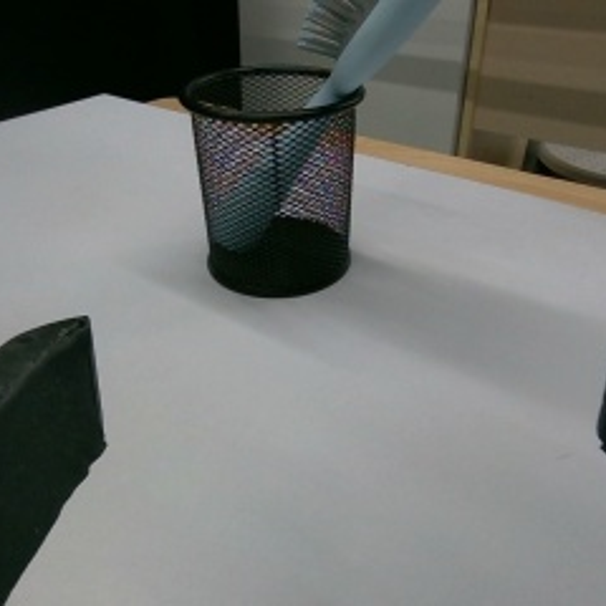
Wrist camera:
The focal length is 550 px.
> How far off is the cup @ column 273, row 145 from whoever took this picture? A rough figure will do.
around 10 in
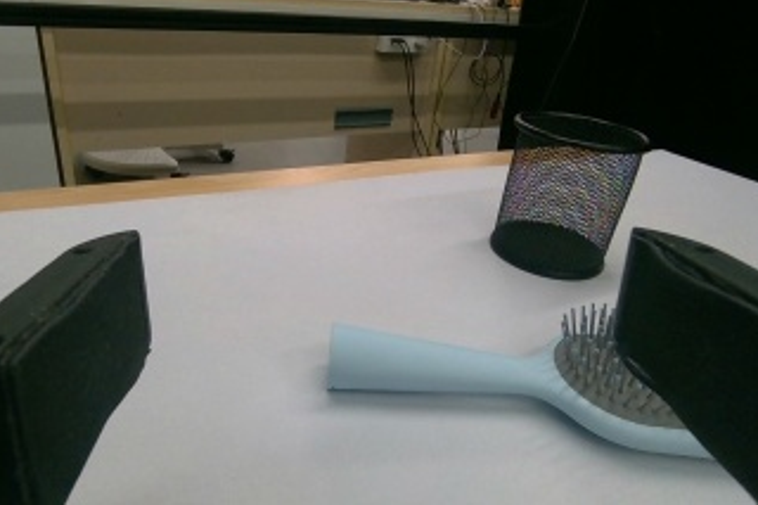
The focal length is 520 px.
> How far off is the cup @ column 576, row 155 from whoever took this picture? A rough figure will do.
around 13 in
